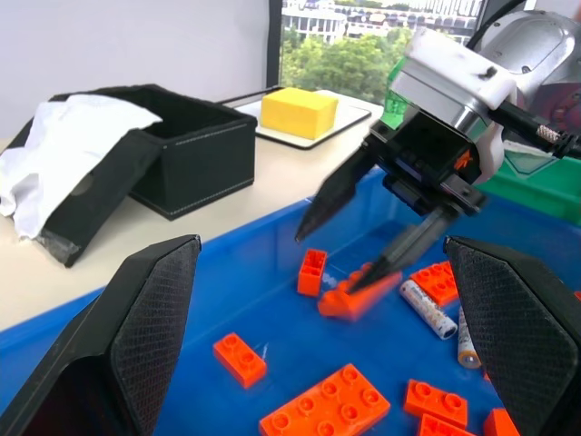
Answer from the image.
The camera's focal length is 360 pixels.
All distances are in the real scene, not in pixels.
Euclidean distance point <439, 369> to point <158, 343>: 20 cm
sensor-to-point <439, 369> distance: 22 cm
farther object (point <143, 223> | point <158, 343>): point <143, 223>
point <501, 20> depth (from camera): 21 cm
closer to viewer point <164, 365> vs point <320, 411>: point <164, 365>
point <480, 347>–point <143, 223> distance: 32 cm
